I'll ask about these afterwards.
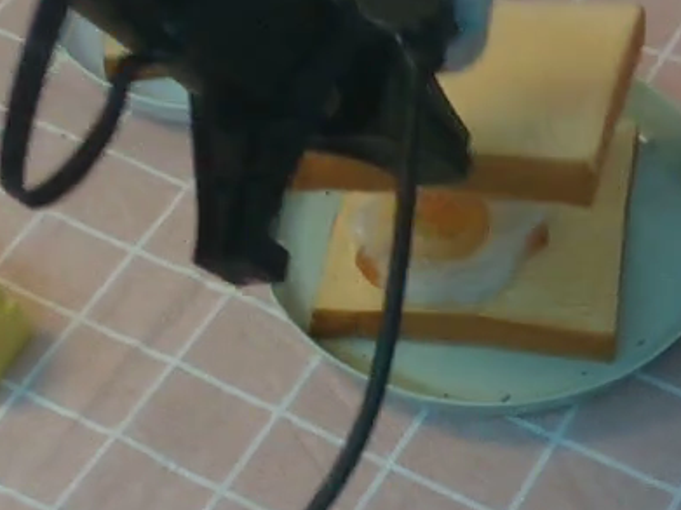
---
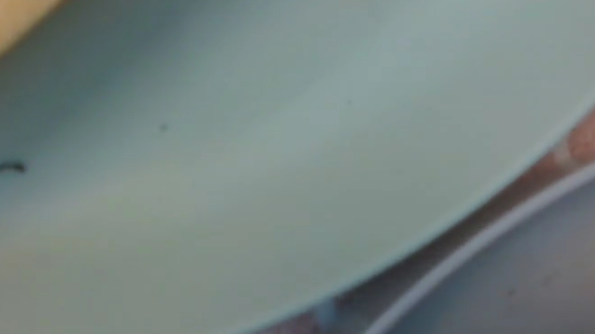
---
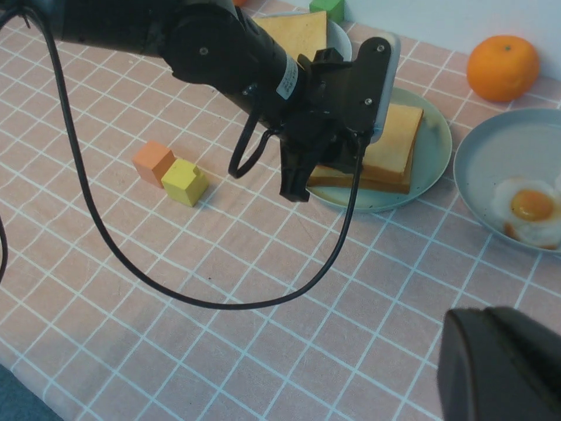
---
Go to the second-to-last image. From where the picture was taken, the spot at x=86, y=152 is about 8.9 centimeters away.
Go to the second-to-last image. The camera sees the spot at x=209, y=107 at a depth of 9.4 centimeters.
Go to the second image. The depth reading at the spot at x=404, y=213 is 8.6 centimeters.
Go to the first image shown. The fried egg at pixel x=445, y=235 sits 60.7 centimeters from the camera.
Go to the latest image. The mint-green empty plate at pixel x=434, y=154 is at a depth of 60.8 centimeters.
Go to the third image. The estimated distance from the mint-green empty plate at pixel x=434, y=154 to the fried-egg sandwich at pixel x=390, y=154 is 7.1 centimeters.
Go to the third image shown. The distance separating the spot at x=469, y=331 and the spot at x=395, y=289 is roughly 43.6 centimeters.
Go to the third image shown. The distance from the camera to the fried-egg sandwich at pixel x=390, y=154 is 56.6 centimeters.
